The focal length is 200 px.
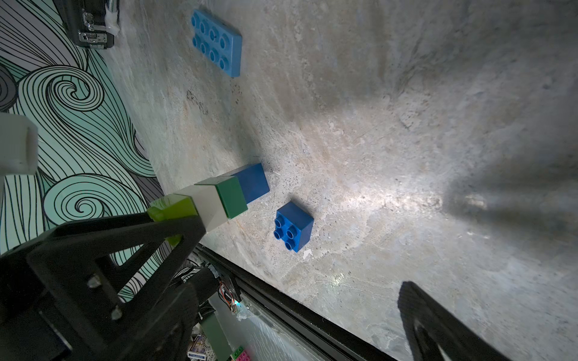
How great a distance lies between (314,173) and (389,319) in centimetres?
12.9

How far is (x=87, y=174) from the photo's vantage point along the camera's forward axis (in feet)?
1.908

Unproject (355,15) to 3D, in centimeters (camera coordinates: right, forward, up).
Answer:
(3.3, 11.0, 8.2)

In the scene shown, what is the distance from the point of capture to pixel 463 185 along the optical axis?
10.3cm

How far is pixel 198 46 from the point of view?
0.202 meters

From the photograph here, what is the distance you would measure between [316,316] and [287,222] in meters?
0.149

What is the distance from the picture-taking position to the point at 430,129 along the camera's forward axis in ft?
0.343

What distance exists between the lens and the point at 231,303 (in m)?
0.447

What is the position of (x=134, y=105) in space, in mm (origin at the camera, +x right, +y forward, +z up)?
(-409, 518, 174)

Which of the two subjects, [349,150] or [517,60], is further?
[349,150]

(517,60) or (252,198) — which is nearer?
(517,60)

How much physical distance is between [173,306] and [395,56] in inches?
5.84

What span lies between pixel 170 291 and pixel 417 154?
0.565 meters

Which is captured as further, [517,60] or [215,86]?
[215,86]

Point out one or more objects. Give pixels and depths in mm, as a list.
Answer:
- light blue oblong brick [217, 42]: 181 mm
- dark blue square brick [294, 226]: 183 mm

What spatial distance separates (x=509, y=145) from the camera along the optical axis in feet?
0.286

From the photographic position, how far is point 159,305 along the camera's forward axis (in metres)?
0.080

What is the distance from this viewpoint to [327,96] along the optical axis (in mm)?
138
